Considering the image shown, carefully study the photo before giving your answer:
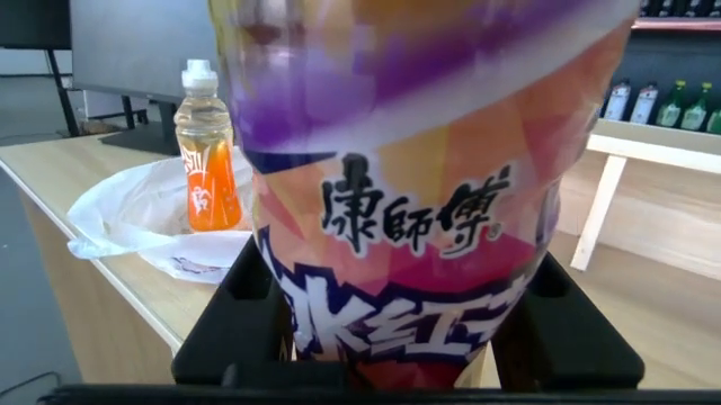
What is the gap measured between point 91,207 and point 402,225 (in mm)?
481

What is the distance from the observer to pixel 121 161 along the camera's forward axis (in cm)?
74.9

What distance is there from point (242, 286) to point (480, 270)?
55 mm

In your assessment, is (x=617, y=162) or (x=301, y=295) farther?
(x=617, y=162)

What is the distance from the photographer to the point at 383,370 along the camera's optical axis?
0.249 feet

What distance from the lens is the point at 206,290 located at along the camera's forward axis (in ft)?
1.302

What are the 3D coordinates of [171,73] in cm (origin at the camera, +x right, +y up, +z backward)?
(-41.0, 28.9, -80.8)

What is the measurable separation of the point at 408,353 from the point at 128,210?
478mm

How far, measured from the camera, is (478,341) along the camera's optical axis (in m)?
0.074

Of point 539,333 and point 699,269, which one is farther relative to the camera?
point 699,269

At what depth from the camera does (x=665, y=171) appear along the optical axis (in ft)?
1.488

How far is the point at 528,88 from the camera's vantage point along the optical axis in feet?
0.158

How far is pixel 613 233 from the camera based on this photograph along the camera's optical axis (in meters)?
0.518

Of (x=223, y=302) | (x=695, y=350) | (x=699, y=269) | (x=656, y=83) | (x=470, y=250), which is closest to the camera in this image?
(x=470, y=250)

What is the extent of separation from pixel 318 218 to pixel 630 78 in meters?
2.126

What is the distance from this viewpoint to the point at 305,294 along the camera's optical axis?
0.229ft

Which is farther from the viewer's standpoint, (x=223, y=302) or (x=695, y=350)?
(x=695, y=350)

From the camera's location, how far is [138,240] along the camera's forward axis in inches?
15.61

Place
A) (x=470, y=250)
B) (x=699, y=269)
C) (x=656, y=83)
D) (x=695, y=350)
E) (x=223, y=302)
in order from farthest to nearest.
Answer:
1. (x=656, y=83)
2. (x=699, y=269)
3. (x=695, y=350)
4. (x=223, y=302)
5. (x=470, y=250)

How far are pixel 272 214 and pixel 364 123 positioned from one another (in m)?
0.026

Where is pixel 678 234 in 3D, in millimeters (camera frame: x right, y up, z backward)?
(413, -38, -471)

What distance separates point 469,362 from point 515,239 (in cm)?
3.2

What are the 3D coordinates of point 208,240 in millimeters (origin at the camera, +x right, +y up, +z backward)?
(-159, -38, -393)
